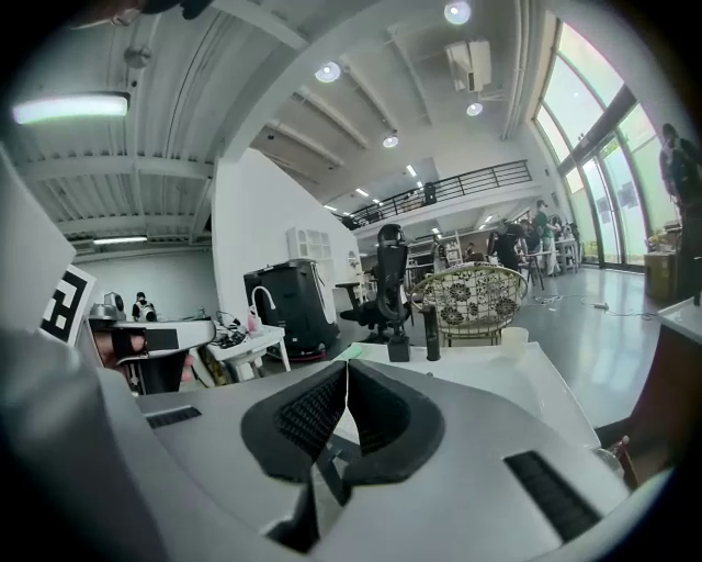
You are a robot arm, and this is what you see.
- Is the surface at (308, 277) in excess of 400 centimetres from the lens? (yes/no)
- no
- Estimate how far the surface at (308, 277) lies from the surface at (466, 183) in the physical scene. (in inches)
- 233.5 inches
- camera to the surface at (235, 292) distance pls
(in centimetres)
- 144.9 centimetres
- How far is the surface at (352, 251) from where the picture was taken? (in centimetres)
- 486.2 centimetres
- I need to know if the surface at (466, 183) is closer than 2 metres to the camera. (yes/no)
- no
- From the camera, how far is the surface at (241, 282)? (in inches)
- 60.0 inches
